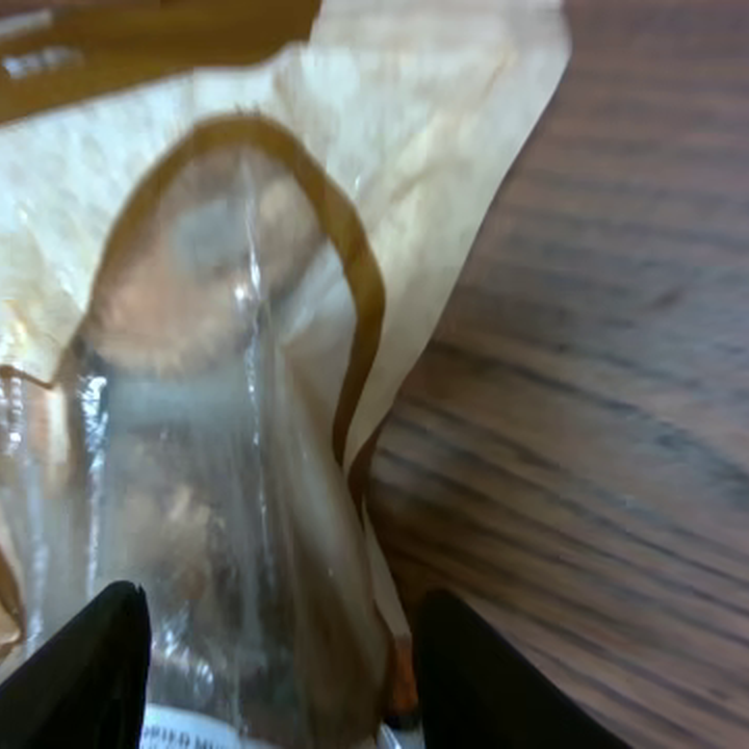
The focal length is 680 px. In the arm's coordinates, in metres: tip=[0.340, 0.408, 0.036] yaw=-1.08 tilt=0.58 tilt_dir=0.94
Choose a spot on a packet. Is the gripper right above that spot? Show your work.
Packet: at (161, 194)
Where the gripper would land: (343, 565)
Error right in the image ≈ -0.025 m
Error up in the image ≈ 0.066 m
Image right, in the arm's axes = (cos(yaw), sin(yaw)) = (cos(-1.08), sin(-1.08)) = (0.471, -0.882)
Image up, in the arm's axes = (-sin(yaw), cos(yaw)) = (0.882, 0.471)
Move = error right × image right + error up × image up = -0.025 × (0.471, -0.882) + 0.066 × (0.882, 0.471) = (0.046, 0.053) m
Target = tip + move = (0.340, 0.408) + (0.046, 0.053) = (0.386, 0.461) m
Length of the move = √(0.046² + 0.053²) = 0.070 m
Lined up (within 0.02 m)? 0.070 ≥ 0.02, so no
